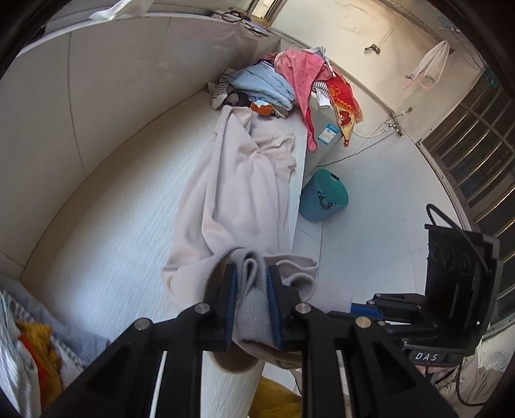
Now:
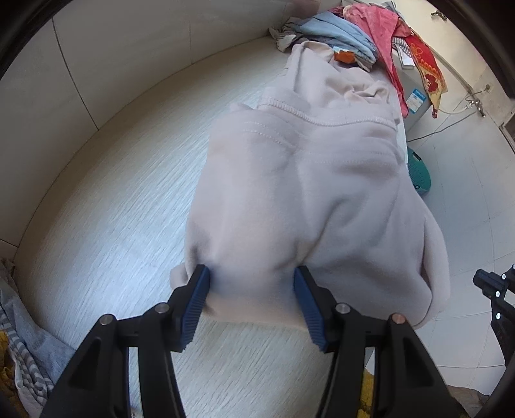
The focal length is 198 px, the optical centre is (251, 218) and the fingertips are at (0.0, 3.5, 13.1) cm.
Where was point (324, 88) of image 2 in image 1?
[237, 155]
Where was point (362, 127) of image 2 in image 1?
[256, 184]
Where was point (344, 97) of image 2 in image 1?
[249, 159]
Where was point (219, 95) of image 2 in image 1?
[170, 157]
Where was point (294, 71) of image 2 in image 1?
[220, 140]
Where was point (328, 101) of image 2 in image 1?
[237, 166]
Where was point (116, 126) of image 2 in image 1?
[101, 177]
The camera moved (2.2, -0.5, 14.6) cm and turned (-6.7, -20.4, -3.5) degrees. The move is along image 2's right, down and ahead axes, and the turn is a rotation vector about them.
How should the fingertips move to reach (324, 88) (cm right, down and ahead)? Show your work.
Same point in image 1: (237, 155)
Lens distortion: too large to triangulate
Estimated depth ≈ 19.2 cm
Right of the camera ≈ 9.1 cm
Down from the camera ≈ -16.0 cm
From the fingertips = (right, down, depth) - fingertips = (9.1, -16.0, 19.2) - (0.0, 3.5, 13.1) = (9.1, -19.5, 6.1) cm
Between the fingers? no
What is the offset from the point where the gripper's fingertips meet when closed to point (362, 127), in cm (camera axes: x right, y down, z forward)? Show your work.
Same point in image 1: (256, 184)
Lens distortion: too large to triangulate
Estimated depth ≈ 14.6 cm
Right of the camera ≈ 10.2 cm
Down from the camera ≈ -8.3 cm
From the fingertips = (right, down, depth) - fingertips = (10.2, -8.3, 14.6) - (0.0, 3.5, 13.1) = (10.2, -11.8, 1.5) cm
Between the fingers? no
